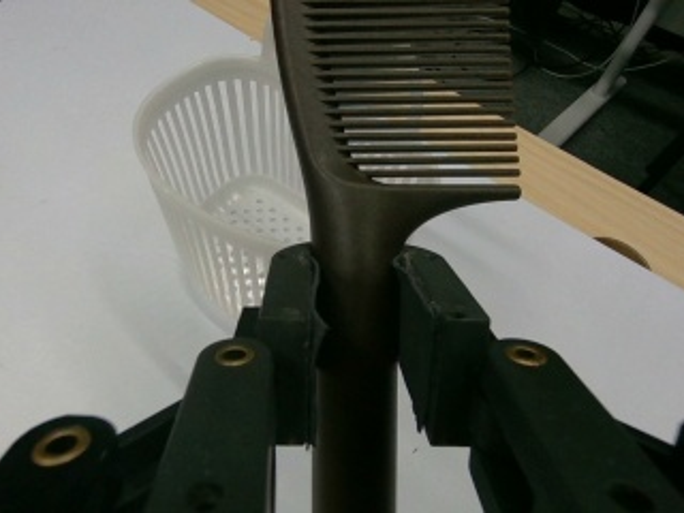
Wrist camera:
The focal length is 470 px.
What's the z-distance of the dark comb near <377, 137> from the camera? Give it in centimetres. approx. 8.3 cm
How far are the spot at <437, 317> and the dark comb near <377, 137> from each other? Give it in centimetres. approx. 3.5 cm
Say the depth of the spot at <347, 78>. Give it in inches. approx. 3.3 in
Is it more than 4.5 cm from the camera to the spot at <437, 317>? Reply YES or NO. YES
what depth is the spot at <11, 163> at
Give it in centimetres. approx. 30.2 cm
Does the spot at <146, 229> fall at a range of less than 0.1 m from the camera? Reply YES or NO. NO
